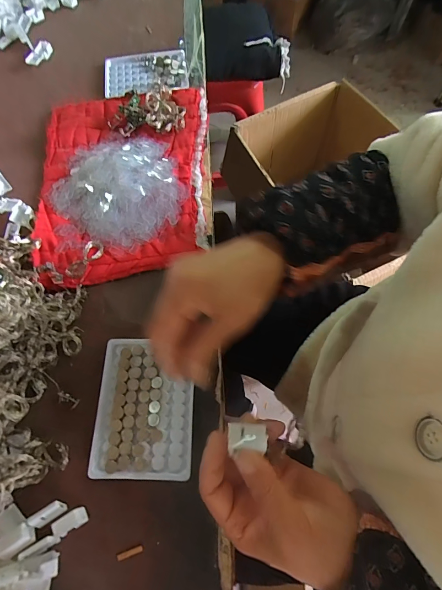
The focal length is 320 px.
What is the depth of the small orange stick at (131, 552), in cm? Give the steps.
Edges: (116, 558), (143, 547)
Physical size: about 2.5 cm
Size in pixels = sqrt((143 - 116)^2 + (558 - 547)^2) = 29 px
Depth = focal length * physical size / size in pixels = 320 * 2.5 / 29 = 27.6 cm
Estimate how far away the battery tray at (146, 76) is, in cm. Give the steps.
Edges: (104, 79), (186, 68)
Physical size: about 13.2 cm
Size in pixels = sqrt((186 - 104)^2 + (79 - 68)^2) = 83 px
Depth = focal length * physical size / size in pixels = 320 * 13.2 / 83 = 50.9 cm
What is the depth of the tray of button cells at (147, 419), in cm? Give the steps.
Edges: (139, 339), (139, 480)
Physical size: about 14.1 cm
Size in pixels = 480 - 339 = 141 px
Depth = focal length * physical size / size in pixels = 320 * 14.1 / 141 = 32.0 cm
